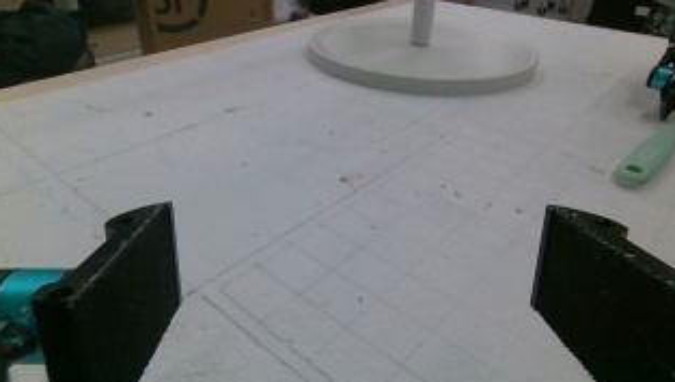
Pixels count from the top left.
Input: How far apart are the spot at pixel (438, 380) and the spot at pixel (583, 59) in real space, point to point, in centimeters?
Output: I get 43.2 centimeters.
Input: For the spot at pixel (438, 380) and the spot at pixel (309, 212), which is farther from the camera?
Output: I'd go with the spot at pixel (309, 212).
Input: Is the spot at pixel (641, 314) or is the spot at pixel (583, 59) the farther one from the camera?
Output: The spot at pixel (583, 59) is further.
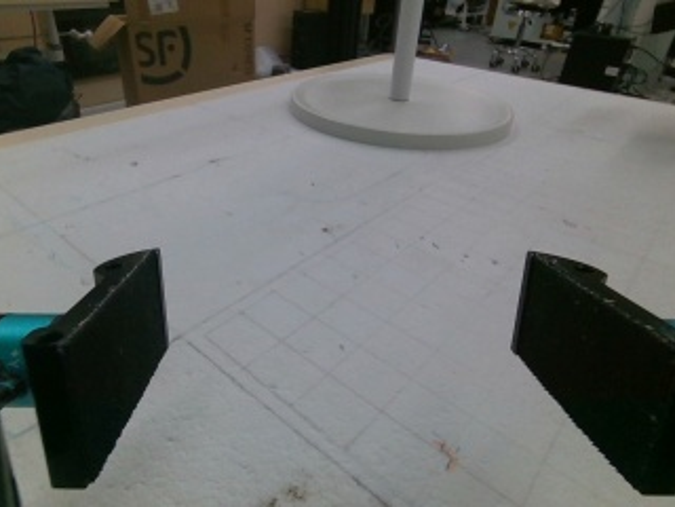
Input: How far apart are the spot at pixel (458, 273) and the spot at pixel (218, 269) in real space, point to point, in centimeters?
Output: I get 11.6 centimeters.
Input: For the spot at pixel (382, 463) and the spot at pixel (218, 269), which is farther from the camera?
Output: I'd go with the spot at pixel (218, 269).
Input: Is the spot at pixel (576, 81) or is the spot at pixel (186, 317) the farther one from the camera?
Output: The spot at pixel (576, 81) is further.
